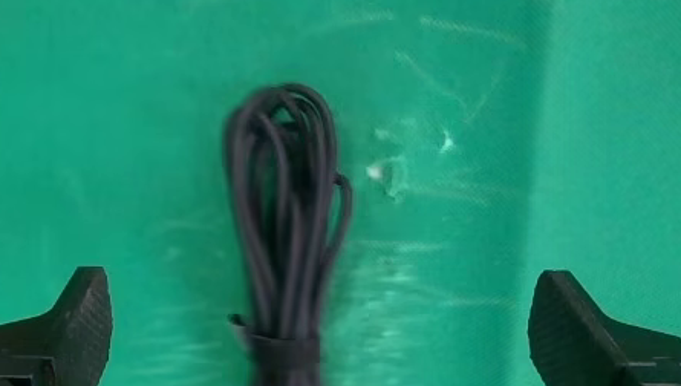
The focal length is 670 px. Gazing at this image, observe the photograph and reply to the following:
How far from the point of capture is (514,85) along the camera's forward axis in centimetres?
25.1

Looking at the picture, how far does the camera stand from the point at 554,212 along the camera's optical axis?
0.254m

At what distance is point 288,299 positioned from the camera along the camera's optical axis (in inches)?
9.52

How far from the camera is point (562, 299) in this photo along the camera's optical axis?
0.144 m

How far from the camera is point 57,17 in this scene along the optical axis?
0.851ft

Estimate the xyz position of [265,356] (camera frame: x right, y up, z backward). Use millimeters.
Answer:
(-28, -61, -245)

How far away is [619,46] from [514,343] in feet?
0.374

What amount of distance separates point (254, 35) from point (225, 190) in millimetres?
60

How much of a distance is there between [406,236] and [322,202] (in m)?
0.038

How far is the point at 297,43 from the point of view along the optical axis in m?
0.255

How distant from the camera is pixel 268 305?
0.245 meters

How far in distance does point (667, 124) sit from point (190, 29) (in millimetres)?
178

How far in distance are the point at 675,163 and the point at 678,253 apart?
0.108 feet

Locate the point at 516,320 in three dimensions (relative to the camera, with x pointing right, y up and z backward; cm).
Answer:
(6.7, -4.9, -25.7)

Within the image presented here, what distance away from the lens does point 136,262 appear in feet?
0.871

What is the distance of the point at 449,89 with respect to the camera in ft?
0.830

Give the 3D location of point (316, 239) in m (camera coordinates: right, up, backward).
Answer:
(-0.009, -0.017, -0.242)
